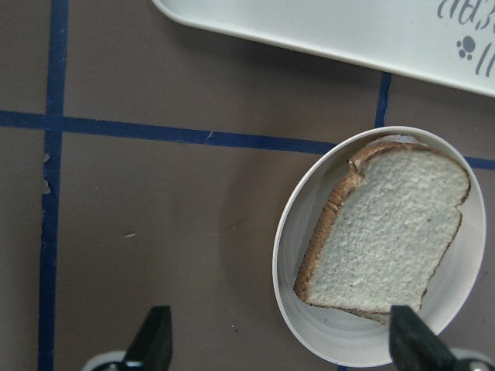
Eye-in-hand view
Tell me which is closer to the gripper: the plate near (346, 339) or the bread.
bread
